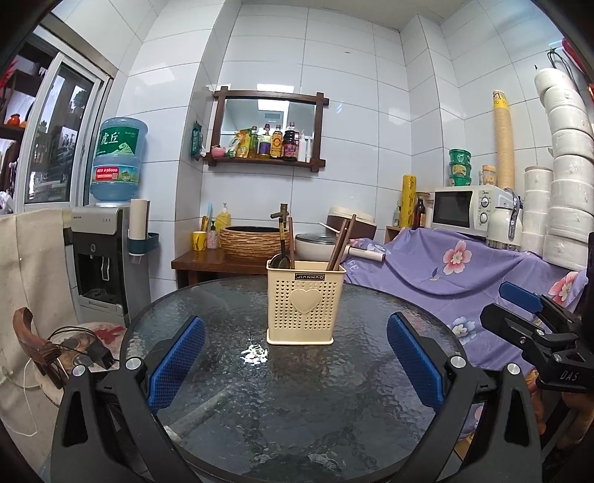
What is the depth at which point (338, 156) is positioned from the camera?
4.676ft

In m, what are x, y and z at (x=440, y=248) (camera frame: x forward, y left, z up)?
(0.962, -0.706, 0.009)

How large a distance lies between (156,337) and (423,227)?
1.38 m

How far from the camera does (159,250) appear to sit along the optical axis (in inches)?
39.22

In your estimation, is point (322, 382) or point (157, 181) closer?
point (322, 382)

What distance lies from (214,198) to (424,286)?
129.0cm

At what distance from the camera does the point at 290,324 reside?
0.41m

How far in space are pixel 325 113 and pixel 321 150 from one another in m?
0.28

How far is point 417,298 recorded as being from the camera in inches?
33.56

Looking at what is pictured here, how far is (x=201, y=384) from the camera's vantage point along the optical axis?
27.7 centimetres

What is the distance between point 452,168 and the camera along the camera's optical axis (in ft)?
3.36

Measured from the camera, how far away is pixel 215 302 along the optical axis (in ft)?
1.93

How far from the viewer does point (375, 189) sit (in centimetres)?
149.3

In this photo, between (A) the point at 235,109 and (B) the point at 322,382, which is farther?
(A) the point at 235,109

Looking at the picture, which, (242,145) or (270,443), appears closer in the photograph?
(270,443)

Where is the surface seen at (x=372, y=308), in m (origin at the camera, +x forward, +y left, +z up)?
(0.624, -0.222, -0.170)

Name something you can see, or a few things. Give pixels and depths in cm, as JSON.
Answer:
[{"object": "cream holder", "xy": [300, 300], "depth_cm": 40.2}, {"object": "table", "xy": [297, 389], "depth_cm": 29.5}, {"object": "dark ladle", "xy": [281, 256], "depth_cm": 43.6}]

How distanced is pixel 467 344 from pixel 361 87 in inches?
68.11
